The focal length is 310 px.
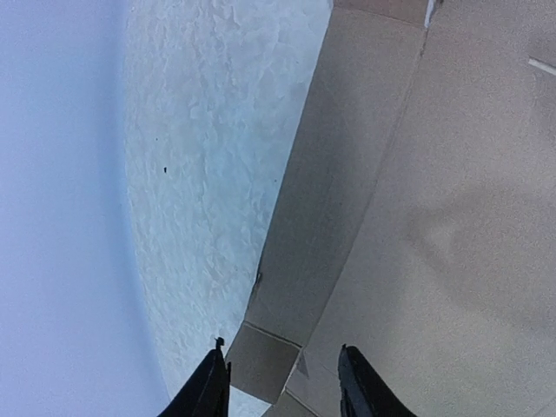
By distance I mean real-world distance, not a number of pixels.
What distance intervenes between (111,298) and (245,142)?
1.318 ft

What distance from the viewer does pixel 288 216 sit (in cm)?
22.0

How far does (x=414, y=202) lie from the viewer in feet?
0.550

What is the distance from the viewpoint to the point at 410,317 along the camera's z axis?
0.584 ft

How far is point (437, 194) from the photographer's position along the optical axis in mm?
157

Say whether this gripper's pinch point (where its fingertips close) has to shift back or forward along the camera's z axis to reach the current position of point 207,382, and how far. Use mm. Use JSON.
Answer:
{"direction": "back", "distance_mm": 23}

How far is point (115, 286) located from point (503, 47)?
1.908ft

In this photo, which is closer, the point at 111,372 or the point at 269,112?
the point at 269,112

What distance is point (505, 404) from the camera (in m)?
0.134

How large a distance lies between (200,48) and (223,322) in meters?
0.290

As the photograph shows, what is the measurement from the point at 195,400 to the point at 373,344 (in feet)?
0.558

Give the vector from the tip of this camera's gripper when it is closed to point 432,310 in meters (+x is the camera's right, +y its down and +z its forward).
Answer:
(0.094, 0.012, 0.073)

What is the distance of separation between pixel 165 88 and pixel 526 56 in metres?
0.343

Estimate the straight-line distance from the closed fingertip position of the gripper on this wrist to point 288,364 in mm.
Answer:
165

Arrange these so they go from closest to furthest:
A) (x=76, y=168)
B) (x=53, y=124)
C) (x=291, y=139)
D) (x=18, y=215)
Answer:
(x=291, y=139)
(x=18, y=215)
(x=53, y=124)
(x=76, y=168)

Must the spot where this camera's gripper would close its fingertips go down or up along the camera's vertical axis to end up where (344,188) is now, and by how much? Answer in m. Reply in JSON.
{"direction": "up", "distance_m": 0.064}

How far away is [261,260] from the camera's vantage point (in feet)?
0.756

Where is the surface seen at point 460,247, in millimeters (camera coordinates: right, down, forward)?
(102, 21, 152)

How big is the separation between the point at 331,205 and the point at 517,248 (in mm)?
123

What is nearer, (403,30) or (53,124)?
(403,30)

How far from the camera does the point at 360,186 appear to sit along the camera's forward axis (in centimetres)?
19.0

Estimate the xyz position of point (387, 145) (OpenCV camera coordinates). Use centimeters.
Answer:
(6.5, -3.8, 17.3)

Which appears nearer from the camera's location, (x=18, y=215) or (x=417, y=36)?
(x=417, y=36)

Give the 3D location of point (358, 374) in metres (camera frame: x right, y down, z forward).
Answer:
(0.021, 0.045, 0.073)

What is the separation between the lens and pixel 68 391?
1.290ft

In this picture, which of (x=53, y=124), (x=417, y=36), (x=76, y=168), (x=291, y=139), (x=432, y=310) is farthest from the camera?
(x=76, y=168)

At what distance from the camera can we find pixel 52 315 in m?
0.383
